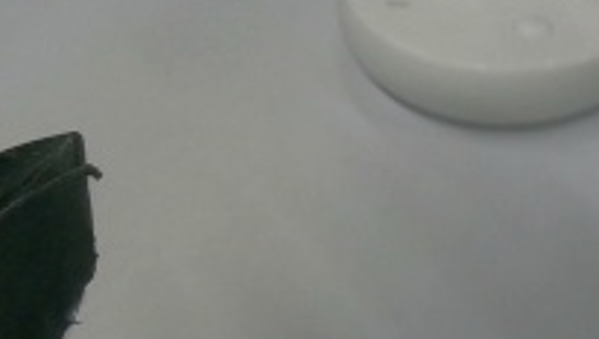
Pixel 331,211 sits 20 centimeters from the camera.
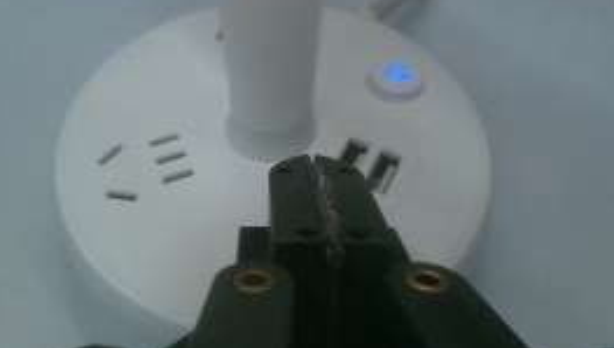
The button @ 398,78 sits 15 centimeters from the camera.
